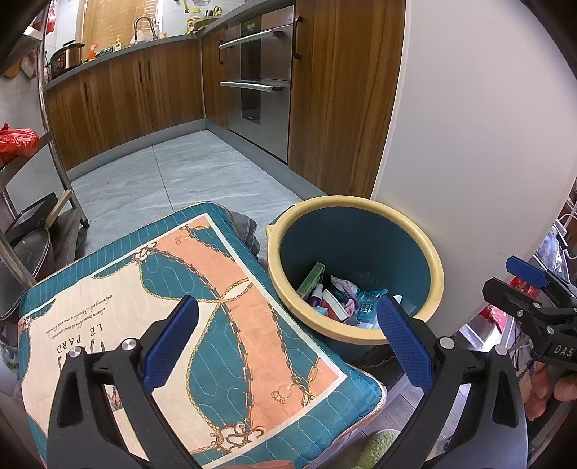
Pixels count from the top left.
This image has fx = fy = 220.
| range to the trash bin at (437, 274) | 25.7 cm. |
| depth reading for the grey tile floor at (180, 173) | 97.4 cm. |
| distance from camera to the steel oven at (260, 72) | 67.9 cm. |
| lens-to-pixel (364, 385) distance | 19.0 cm. |
